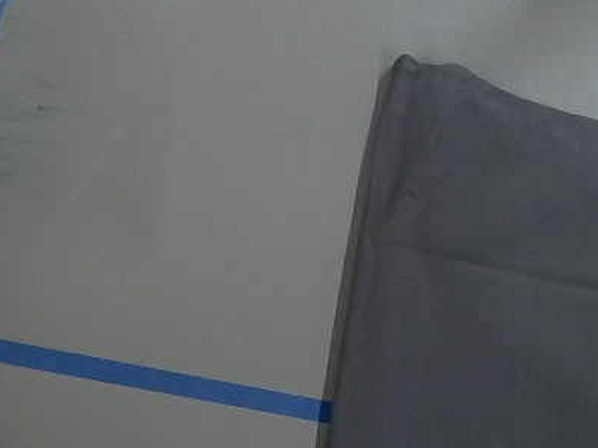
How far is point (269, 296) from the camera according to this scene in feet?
1.14

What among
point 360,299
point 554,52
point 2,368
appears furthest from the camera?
point 554,52

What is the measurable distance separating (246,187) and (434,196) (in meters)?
0.10

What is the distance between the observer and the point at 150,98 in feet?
1.18

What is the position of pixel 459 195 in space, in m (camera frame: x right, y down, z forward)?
(0.087, -0.016, 0.380)

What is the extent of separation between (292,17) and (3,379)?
236 mm

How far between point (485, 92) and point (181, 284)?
202mm

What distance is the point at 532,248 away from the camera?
380 millimetres

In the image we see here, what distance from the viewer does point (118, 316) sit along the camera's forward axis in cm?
33.2

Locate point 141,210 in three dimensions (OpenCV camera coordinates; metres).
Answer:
(-0.078, -0.007, 0.346)

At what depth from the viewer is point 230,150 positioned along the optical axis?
362 millimetres

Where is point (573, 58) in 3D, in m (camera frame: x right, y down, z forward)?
(0.164, -0.099, 0.416)

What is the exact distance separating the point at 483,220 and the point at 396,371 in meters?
0.10

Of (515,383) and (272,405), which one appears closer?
(272,405)

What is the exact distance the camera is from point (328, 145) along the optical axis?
0.37 m

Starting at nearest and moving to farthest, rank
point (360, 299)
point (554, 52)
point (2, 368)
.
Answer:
point (2, 368), point (360, 299), point (554, 52)

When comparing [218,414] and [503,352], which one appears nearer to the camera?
[218,414]

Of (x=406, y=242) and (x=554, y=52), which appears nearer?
(x=406, y=242)

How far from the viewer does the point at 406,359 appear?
35.2 centimetres

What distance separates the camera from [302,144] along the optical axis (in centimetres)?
37.1

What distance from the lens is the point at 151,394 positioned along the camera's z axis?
327mm

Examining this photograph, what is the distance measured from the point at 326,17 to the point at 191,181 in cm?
12.4

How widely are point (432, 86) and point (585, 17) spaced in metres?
0.12
